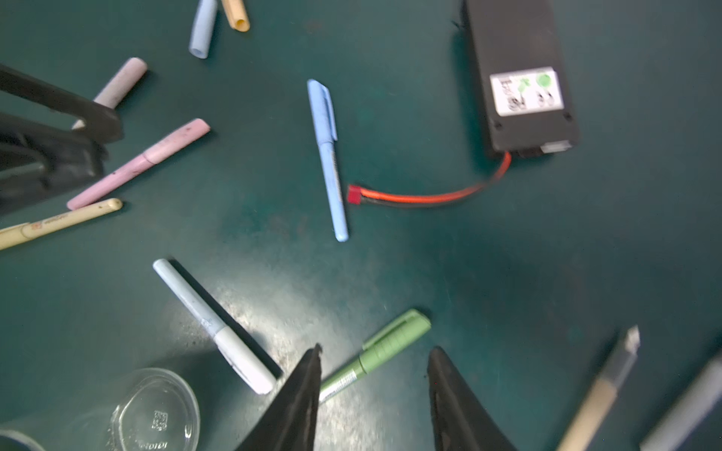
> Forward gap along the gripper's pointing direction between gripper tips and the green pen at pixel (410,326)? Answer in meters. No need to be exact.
In the gripper's forward direction, the gap from the tips to the green pen at pixel (410,326) measures 0.07 meters.
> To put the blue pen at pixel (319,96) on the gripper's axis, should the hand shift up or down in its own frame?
In the tool frame, pointing straight at the blue pen at pixel (319,96) requires the gripper to move up.
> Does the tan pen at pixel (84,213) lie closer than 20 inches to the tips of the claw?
yes
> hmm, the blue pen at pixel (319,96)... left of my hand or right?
To grasp the blue pen at pixel (319,96), the jaws have to slide left.
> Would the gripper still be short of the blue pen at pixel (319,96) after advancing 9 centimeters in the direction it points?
yes
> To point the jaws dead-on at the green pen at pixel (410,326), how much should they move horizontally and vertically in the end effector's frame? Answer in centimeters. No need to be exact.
Aligning the claw with the green pen at pixel (410,326) in the gripper frame takes 3 centimeters right and 7 centimeters down.
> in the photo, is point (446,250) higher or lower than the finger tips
Point (446,250) is higher in the photo.
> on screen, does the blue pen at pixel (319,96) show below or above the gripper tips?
The blue pen at pixel (319,96) appears above the gripper tips in the picture.
